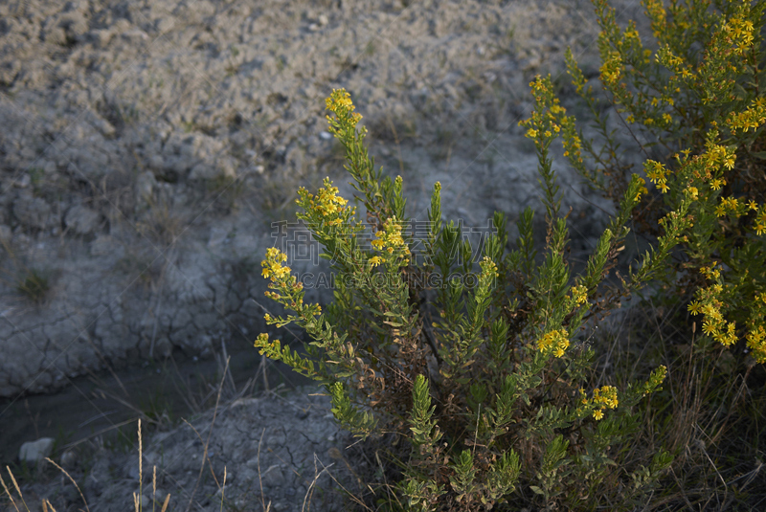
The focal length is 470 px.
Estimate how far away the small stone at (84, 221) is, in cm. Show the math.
Edge pixels: (66, 213), (96, 226)
Real size ≈ 27.5 cm
Size in pixels = √((96 − 66)² + (226 − 213)²) = 33 px
Distance from the camera = focal length × real size ÷ size in pixels = 470 × 27.5 ÷ 33 = 391.7 cm
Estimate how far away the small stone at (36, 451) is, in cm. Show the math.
Edge pixels: (18, 454), (52, 446)
Real size ≈ 22.6 cm
Size in pixels = √((52 − 18)² + (454 − 446)²) = 35 px
Distance from the camera = focal length × real size ÷ size in pixels = 470 × 22.6 ÷ 35 = 303.5 cm
